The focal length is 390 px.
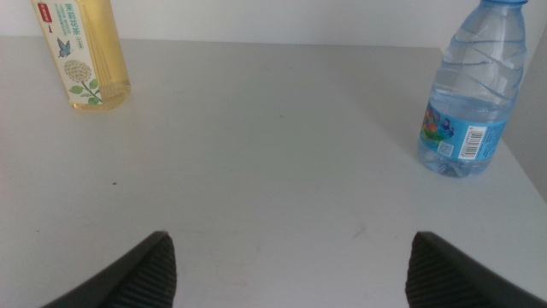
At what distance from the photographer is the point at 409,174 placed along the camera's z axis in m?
0.35

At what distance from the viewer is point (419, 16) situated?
586 millimetres

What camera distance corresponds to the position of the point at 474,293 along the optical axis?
8.3cm

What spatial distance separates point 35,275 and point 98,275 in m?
0.22

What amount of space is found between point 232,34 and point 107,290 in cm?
57.8

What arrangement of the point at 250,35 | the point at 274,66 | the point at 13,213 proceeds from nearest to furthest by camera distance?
the point at 13,213 < the point at 274,66 < the point at 250,35

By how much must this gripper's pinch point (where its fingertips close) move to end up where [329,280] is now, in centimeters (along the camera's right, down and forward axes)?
(3.1, 5.3, 14.1)

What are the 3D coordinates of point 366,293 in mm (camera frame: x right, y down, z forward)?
(60, 91, 251)

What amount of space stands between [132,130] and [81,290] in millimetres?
351

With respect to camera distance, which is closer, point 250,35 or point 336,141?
point 336,141

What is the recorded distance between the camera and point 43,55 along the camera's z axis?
1.841 feet

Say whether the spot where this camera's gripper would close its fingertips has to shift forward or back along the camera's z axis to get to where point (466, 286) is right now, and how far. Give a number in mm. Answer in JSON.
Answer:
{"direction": "back", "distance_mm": 32}

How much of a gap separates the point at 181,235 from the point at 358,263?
132 millimetres

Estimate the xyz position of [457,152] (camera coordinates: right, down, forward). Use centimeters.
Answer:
(15.1, -0.1, 31.9)

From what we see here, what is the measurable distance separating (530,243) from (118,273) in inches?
11.88

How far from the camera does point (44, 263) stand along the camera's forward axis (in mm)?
272

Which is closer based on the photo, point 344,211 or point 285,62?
point 344,211

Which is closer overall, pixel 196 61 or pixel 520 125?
pixel 196 61

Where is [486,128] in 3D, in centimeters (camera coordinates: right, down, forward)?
(16.7, -1.9, 30.4)

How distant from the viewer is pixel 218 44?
0.61 meters

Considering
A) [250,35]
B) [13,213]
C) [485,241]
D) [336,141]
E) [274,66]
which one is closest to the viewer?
[485,241]

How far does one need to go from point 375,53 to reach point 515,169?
0.29 m

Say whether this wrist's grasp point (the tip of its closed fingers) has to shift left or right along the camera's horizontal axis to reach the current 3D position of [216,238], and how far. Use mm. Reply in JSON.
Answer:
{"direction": "left", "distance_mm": 49}

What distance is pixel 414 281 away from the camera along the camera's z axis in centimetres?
11.3

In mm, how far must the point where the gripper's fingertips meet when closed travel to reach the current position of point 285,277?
152

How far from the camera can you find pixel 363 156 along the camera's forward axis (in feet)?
1.22

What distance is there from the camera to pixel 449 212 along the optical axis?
0.31 meters
